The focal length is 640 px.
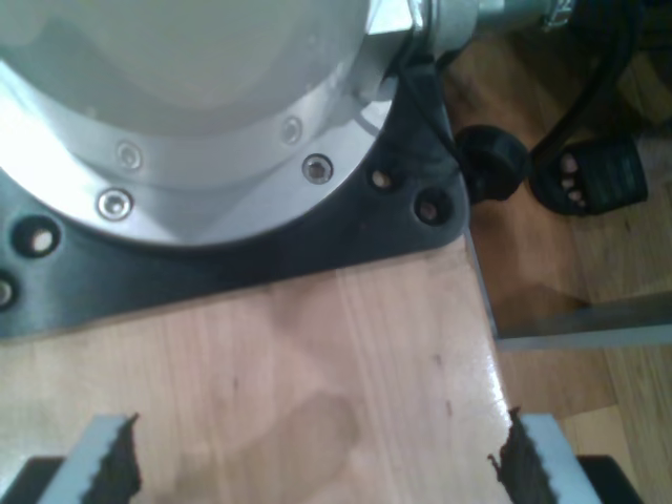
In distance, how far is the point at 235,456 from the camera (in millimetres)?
181

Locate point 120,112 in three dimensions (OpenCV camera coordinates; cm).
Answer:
(-4.5, -3.0, 13.4)

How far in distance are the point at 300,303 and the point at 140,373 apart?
0.160 ft

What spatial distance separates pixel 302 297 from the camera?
0.190 m

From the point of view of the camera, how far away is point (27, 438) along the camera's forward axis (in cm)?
17.1

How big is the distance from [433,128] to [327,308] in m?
0.062

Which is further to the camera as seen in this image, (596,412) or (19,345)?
(596,412)

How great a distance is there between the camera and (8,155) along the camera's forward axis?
166mm

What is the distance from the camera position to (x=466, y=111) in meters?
1.170

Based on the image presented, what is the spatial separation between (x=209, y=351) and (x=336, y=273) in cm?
4.3

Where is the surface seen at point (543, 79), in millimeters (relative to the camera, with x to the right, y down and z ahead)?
(384, -331, 1201)

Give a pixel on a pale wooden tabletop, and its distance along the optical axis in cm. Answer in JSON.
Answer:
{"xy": [347, 368], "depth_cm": 19.0}

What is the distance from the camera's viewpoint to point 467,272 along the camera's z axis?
0.201 m

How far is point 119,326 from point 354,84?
93 mm

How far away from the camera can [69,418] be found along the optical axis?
0.174 metres

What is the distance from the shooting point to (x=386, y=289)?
195mm

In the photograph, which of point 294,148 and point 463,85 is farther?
point 463,85

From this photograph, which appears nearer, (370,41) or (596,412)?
(370,41)
